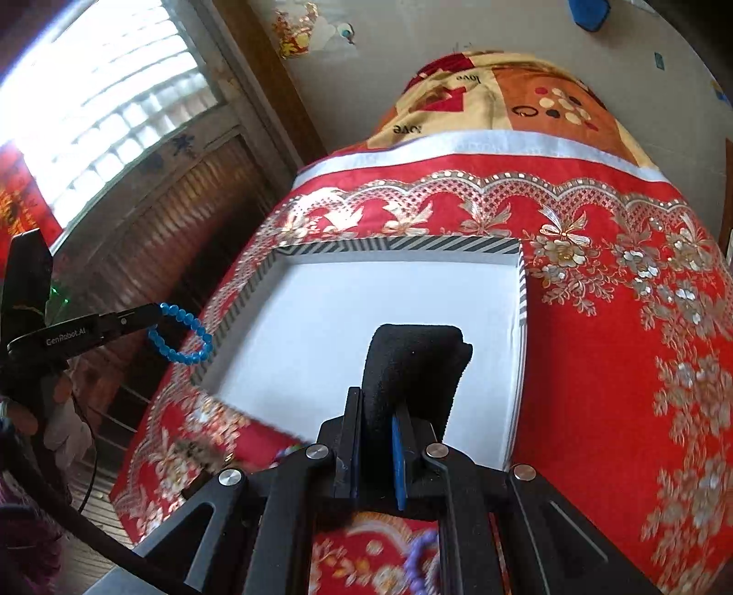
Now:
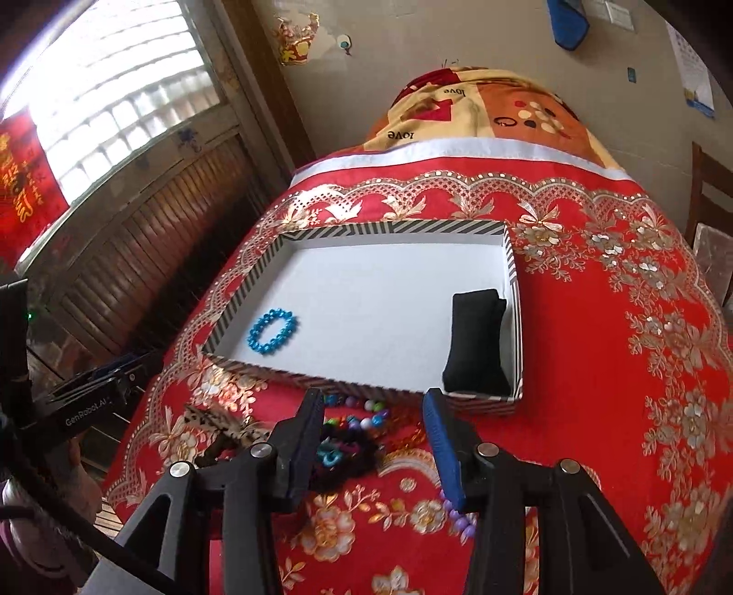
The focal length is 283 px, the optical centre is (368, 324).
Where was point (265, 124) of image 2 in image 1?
[268, 121]
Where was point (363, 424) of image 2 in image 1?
hidden
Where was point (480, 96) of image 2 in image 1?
[497, 82]
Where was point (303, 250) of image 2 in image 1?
[297, 266]
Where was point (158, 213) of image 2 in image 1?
[156, 224]
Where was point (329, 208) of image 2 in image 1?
[328, 216]
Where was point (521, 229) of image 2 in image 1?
[541, 243]
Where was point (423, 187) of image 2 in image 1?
[429, 191]
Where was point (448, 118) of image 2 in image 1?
[460, 108]
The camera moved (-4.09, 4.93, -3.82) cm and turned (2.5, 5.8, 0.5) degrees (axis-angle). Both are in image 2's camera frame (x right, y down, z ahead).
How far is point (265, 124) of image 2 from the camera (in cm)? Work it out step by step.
Same point in image 1: (268, 121)
Lens distortion: too large to triangulate
Depth ~ 62.9 cm
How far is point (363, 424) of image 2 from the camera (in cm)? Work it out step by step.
Same point in image 1: hidden, so can't triangulate
Depth ~ 21.3 cm
